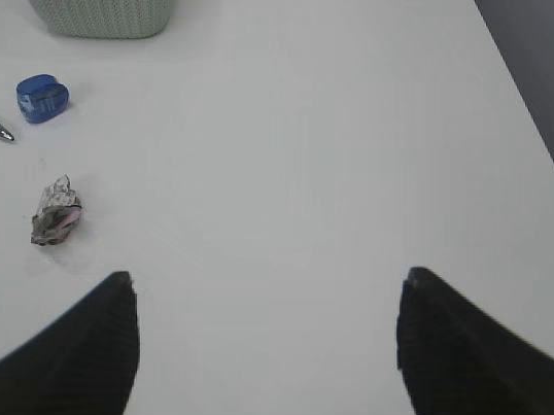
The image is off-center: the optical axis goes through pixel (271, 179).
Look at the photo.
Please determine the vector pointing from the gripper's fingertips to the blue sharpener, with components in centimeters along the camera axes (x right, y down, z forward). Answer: (-18.9, -9.4, 30.5)
